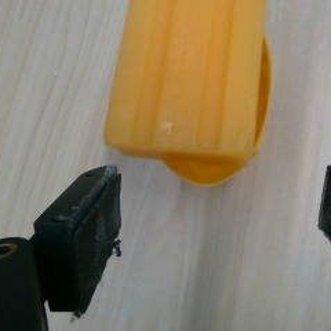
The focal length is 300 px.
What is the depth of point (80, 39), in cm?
26.1
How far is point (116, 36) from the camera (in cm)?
25.5
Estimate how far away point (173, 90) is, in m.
0.139
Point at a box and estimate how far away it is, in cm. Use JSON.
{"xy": [192, 76], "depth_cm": 13.9}
